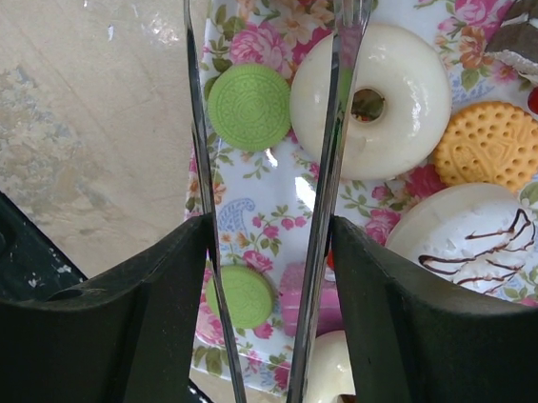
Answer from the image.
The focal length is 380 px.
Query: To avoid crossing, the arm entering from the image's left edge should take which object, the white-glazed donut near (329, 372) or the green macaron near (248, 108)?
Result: The green macaron.
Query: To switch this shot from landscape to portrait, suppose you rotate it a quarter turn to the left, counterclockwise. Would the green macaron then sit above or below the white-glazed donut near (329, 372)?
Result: Below.
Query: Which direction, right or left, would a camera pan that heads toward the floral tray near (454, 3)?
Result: Right.
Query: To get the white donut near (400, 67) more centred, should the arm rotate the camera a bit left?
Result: No.
